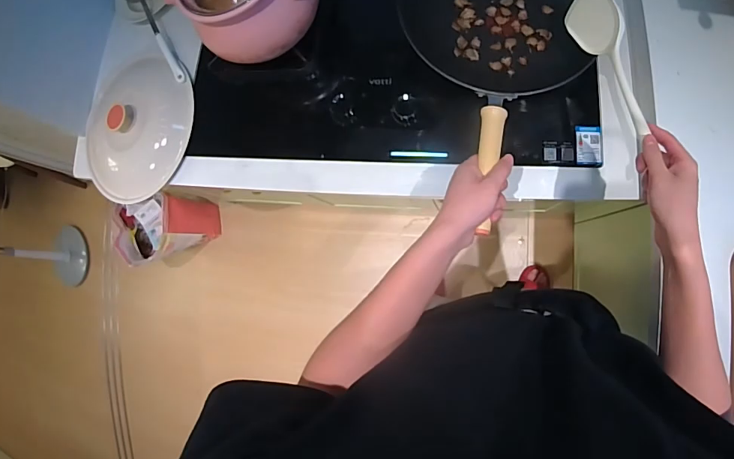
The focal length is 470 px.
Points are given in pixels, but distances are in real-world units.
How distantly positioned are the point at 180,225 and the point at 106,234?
544mm

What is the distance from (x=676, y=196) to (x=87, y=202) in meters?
1.974

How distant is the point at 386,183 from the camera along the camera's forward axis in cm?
77.1

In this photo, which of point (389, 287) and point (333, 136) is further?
point (333, 136)

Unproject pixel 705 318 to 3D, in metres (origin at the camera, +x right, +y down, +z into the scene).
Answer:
(0.341, 0.108, 0.382)

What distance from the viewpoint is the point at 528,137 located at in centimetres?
72.0

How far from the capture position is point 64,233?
1.685 metres

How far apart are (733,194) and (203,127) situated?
37.38 inches

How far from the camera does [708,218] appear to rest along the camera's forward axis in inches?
23.38

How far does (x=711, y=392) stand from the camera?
1.193 ft

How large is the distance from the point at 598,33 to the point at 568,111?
19.0 centimetres

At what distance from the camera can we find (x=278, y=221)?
1.530m

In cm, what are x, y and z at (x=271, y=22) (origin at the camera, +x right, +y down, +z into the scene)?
(-15.3, -29.9, 63.6)

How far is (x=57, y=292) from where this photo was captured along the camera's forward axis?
5.839 ft

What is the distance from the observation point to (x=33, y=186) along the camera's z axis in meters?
1.793

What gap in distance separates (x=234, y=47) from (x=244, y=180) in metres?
0.242

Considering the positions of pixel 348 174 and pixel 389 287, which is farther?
pixel 348 174

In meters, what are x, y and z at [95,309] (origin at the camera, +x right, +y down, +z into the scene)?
(-1.168, 0.375, 1.717)

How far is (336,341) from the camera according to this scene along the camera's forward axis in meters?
0.488

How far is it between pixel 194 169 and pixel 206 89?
15.6cm
